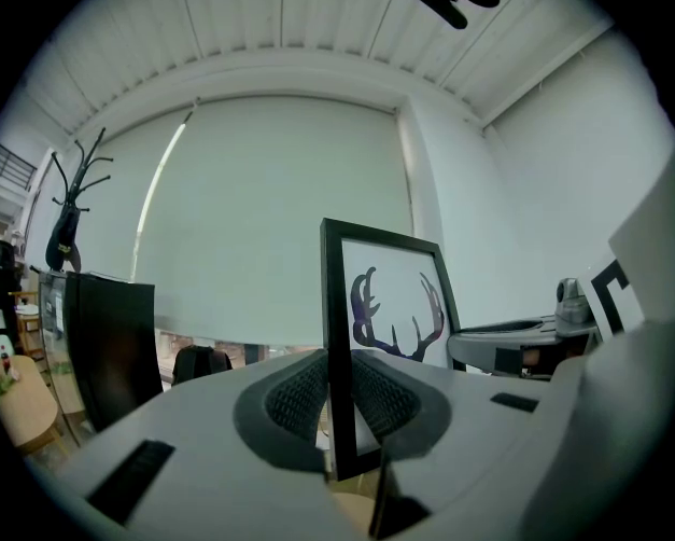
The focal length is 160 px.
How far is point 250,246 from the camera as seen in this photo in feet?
2.442

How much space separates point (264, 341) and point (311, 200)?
761mm

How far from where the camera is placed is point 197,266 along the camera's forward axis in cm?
67.1

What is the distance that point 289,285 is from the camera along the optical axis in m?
0.763

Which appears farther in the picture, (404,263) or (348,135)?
(348,135)

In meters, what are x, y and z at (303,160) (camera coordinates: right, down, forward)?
(-0.209, -0.673, 0.869)

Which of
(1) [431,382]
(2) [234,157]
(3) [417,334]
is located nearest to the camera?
(1) [431,382]

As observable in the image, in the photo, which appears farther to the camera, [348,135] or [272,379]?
[348,135]

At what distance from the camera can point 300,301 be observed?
765 millimetres

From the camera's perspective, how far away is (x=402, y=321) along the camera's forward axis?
13.4 centimetres

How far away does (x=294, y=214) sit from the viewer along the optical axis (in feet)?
2.668

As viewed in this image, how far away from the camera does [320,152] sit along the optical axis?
2.957 feet

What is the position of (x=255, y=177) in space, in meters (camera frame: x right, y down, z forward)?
(-0.463, -0.530, 0.793)

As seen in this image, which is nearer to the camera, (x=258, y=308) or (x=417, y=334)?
(x=417, y=334)

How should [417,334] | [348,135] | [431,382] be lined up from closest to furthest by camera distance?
[431,382]
[417,334]
[348,135]

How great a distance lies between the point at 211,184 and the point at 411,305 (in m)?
1.116

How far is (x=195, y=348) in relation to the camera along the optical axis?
583mm

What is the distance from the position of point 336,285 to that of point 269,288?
70.0 centimetres

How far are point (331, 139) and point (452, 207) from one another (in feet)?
2.940

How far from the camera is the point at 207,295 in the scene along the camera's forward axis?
667 millimetres

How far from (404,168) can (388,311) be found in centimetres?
127.5

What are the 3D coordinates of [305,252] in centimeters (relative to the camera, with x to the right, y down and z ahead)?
(-16.1, -8.9, 80.0)

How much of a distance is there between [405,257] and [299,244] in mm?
705
